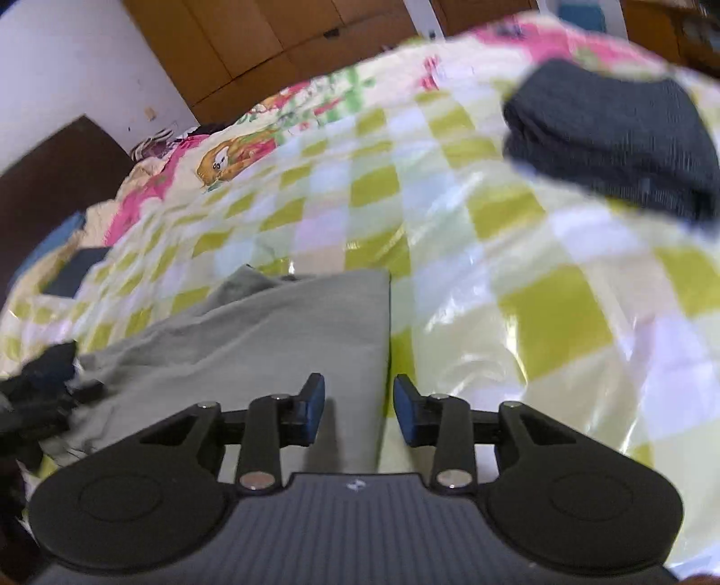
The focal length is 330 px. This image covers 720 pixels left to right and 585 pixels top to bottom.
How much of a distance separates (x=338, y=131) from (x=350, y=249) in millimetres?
354

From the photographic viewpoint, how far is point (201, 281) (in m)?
0.358

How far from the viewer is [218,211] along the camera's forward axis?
0.523 m

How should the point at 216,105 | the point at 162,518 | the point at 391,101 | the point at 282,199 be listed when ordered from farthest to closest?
the point at 216,105
the point at 391,101
the point at 282,199
the point at 162,518

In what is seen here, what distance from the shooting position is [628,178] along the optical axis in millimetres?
181

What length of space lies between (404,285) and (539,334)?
105mm

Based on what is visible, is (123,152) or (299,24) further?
(299,24)

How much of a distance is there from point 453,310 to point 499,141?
9.11 inches

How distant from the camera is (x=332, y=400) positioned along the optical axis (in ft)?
0.583

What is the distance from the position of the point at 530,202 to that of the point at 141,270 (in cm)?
58.0

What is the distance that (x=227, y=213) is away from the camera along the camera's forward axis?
492mm

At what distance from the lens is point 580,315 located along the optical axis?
0.488 feet

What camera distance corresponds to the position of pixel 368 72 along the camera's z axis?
2.666 ft

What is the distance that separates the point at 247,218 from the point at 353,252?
0.215 metres

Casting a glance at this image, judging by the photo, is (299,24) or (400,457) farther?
(299,24)

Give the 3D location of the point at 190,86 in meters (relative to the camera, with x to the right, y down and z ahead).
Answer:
(-1.205, -1.577, 1.830)

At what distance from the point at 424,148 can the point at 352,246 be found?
0.552ft

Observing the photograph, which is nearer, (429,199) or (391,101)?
(429,199)

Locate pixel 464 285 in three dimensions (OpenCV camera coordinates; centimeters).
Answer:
(6.8, -1.1, 20.2)

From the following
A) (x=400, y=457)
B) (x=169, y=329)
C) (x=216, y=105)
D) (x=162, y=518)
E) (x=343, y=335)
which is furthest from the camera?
(x=216, y=105)

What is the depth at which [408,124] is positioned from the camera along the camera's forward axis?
0.426 meters

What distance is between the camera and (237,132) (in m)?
0.947

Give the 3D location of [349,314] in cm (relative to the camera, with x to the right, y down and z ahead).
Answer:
(-0.4, 0.7, 22.2)
